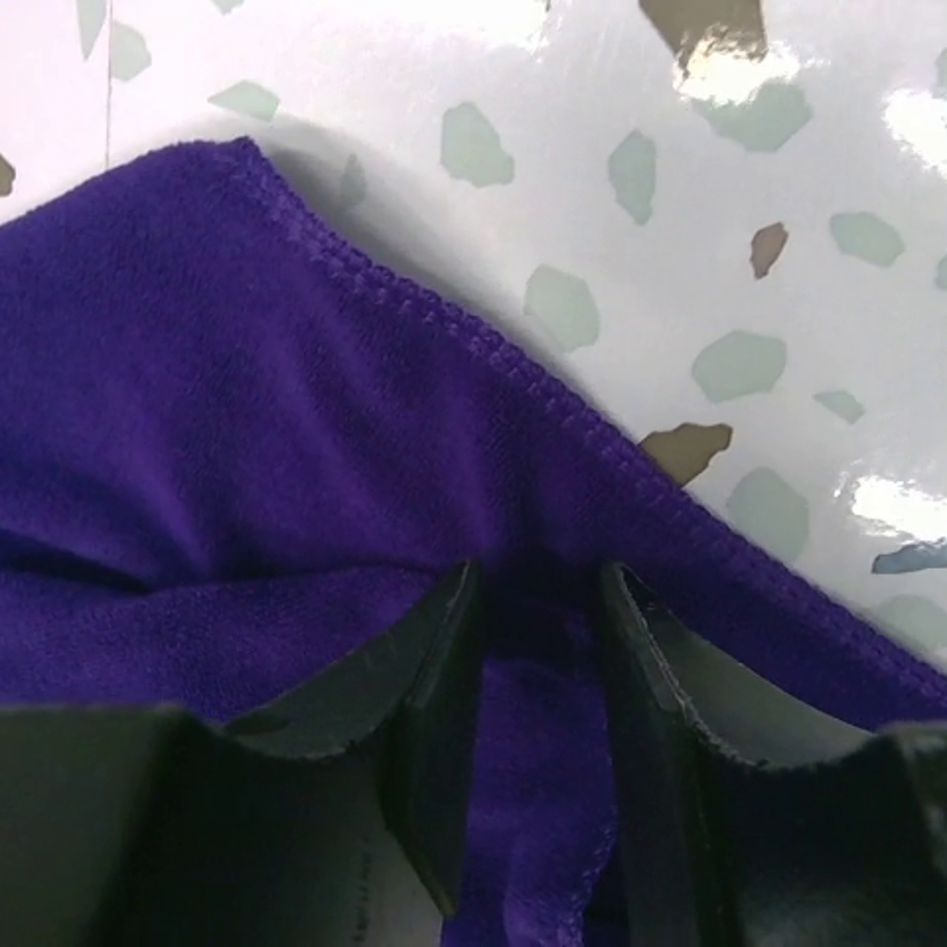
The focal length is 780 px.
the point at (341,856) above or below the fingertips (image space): below
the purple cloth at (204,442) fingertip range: 0.07 m
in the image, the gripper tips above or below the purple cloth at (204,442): below
